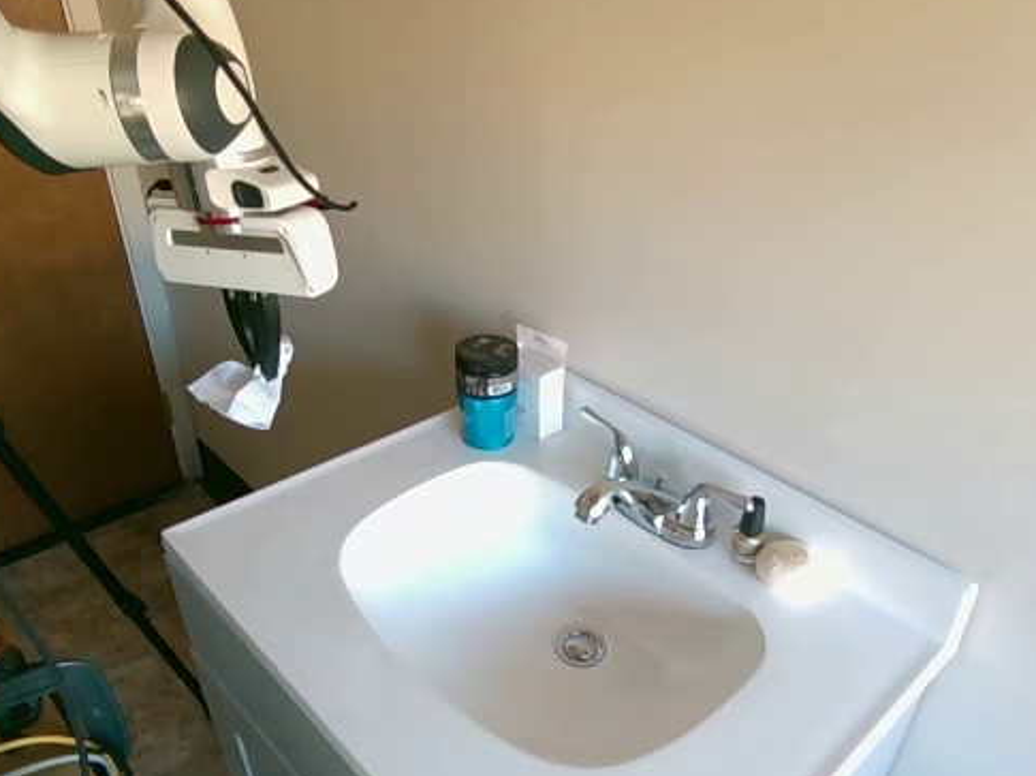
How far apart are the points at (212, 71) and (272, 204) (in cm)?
11.7
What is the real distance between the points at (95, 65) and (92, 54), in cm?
1.1
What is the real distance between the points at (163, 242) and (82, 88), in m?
0.220
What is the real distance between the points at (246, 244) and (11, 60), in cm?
22.9
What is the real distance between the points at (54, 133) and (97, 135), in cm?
3.0
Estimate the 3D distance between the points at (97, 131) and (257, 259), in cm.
17.5
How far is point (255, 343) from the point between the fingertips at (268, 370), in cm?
3.7
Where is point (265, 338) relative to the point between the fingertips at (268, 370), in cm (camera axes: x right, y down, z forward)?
0.9, -2.8, -3.4
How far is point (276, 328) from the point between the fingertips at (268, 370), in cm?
5.0
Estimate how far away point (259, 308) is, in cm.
82.3
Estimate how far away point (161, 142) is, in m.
0.643
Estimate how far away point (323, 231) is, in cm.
77.5
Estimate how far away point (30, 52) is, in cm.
62.0
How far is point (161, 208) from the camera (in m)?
0.811
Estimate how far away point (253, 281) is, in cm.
79.9
